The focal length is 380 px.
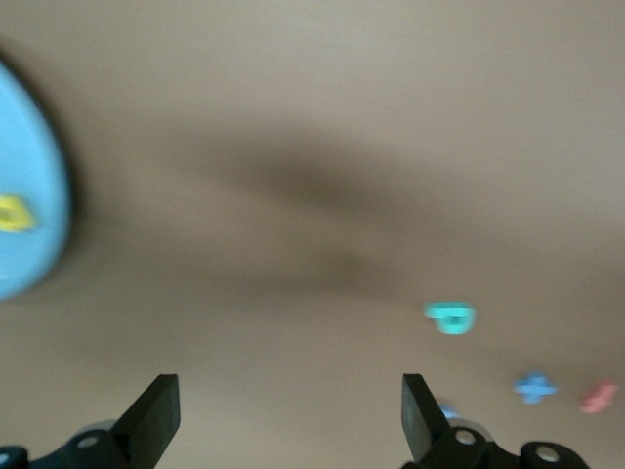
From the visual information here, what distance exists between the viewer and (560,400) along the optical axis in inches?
13.07

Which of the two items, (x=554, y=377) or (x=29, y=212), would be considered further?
(x=554, y=377)

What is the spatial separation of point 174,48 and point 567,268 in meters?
0.312

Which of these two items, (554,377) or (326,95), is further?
(554,377)

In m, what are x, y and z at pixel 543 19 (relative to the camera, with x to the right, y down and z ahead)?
(0.133, -0.128, 0.219)

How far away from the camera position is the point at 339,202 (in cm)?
26.4

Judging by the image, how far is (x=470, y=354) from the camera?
314 millimetres

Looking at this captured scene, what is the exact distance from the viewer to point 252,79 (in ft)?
0.768

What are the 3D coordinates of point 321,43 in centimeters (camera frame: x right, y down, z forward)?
(0.4, -11.7, 22.6)

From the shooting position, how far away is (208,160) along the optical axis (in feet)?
0.832

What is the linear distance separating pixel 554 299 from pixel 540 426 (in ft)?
0.449

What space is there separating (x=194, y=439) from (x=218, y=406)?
0.162ft

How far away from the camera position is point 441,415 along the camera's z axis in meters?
0.117

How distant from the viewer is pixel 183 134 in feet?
0.810

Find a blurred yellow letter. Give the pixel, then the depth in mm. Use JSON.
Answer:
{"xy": [14, 214], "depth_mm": 256}

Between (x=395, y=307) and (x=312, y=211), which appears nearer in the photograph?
(x=312, y=211)

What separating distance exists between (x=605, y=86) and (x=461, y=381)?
0.243 metres

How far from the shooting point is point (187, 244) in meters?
0.278
